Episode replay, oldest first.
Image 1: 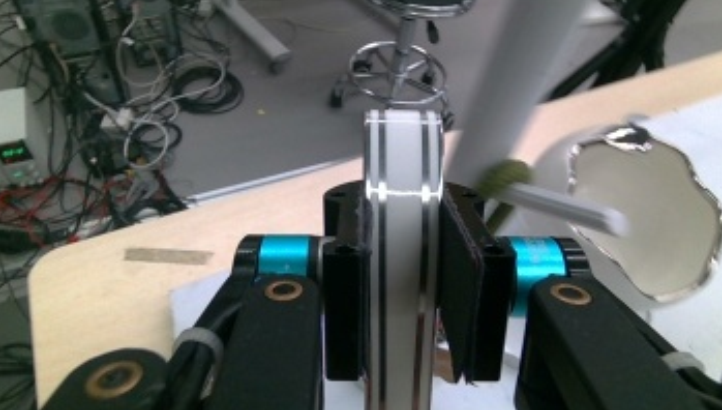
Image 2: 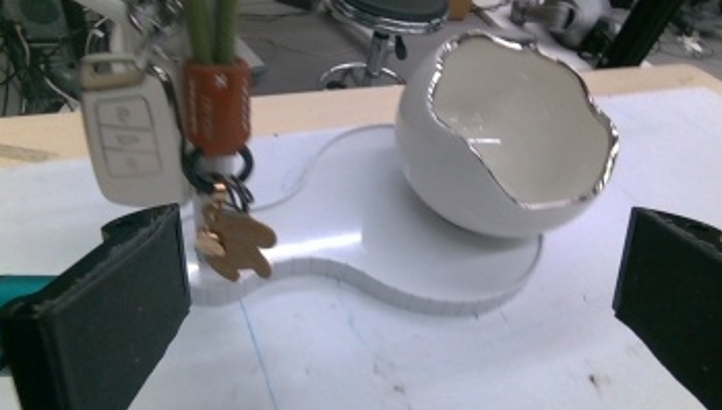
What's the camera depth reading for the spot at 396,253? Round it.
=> 0.27 metres
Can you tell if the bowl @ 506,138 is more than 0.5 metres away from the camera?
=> no
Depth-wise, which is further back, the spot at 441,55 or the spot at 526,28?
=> the spot at 526,28
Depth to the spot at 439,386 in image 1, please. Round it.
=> 0.30 metres
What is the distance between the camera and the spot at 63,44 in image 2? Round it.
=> 1.20 metres
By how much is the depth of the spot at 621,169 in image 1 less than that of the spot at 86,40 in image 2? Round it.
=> 0.89 metres
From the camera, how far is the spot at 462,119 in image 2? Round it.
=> 0.32 metres
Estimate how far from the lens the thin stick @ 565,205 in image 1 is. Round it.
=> 0.13 metres
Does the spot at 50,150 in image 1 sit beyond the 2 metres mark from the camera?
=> no
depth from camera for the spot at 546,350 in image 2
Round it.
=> 0.26 metres
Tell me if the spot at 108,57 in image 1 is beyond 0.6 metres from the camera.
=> yes
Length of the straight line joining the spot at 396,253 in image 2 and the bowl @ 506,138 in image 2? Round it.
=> 0.12 metres
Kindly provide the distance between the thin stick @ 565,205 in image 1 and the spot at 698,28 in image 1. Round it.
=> 2.66 metres
